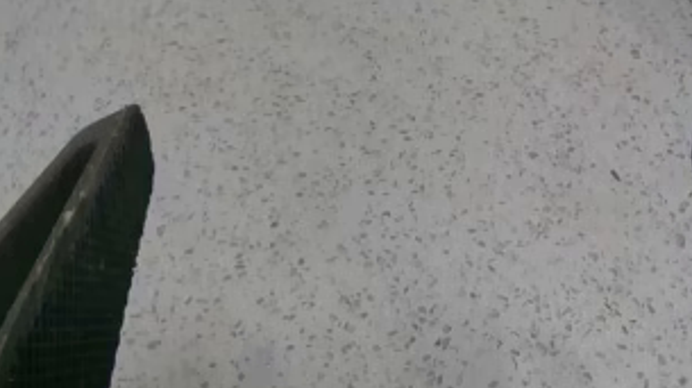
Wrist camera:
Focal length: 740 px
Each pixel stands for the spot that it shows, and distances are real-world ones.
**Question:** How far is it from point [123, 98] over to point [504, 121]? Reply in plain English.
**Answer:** approx 18.9cm

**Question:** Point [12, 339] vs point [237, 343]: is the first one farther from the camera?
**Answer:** No

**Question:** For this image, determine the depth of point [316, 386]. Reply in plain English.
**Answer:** That's 26.2cm.

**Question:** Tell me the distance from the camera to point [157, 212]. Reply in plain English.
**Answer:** It's about 31.9cm away.

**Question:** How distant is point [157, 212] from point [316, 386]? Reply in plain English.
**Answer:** Around 10.9cm, point to point.

